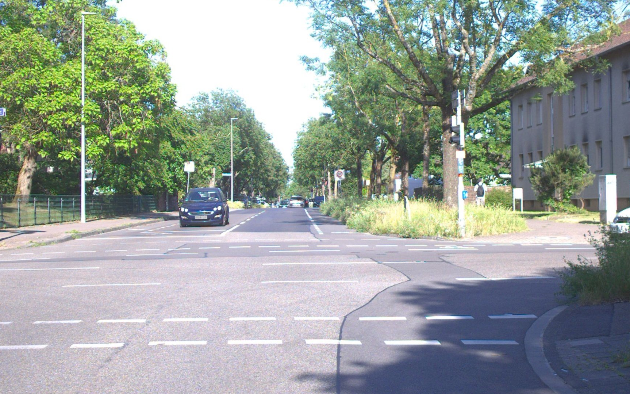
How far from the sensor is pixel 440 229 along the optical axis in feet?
109

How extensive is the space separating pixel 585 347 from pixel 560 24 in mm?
26063

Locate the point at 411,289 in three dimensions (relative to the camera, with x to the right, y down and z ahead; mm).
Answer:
(1320, 1253, 17087)

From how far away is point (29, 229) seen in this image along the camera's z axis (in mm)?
38026

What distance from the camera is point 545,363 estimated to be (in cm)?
1043

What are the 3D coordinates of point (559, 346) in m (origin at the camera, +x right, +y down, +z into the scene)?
(2.22, 1.35, 11.34)

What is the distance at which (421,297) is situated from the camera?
1587 centimetres

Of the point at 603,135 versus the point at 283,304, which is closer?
the point at 283,304

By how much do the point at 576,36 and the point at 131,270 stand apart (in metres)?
19.1

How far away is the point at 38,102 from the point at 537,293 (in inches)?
1455

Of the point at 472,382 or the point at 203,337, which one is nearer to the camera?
the point at 472,382

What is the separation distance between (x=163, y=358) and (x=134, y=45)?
143ft

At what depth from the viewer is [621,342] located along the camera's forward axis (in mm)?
11272

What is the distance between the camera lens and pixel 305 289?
1725 cm

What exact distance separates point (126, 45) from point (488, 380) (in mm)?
45047

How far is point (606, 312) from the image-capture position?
1340 centimetres

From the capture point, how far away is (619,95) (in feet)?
181

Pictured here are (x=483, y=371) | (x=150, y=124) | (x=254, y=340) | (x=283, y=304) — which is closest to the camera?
(x=483, y=371)

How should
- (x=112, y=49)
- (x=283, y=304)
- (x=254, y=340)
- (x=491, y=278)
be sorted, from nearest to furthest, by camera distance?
1. (x=254, y=340)
2. (x=283, y=304)
3. (x=491, y=278)
4. (x=112, y=49)

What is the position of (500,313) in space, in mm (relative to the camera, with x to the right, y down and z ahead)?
(2057, 1280, 13851)

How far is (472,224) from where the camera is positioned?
1294 inches

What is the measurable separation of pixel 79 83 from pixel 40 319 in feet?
126
